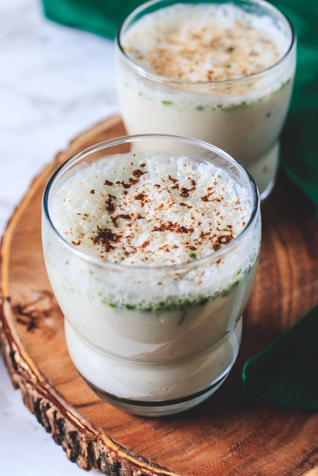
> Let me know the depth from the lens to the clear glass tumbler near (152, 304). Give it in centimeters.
29.9 cm
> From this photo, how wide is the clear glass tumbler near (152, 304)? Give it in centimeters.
7.3 cm
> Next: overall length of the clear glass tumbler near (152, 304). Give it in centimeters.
10.6 cm
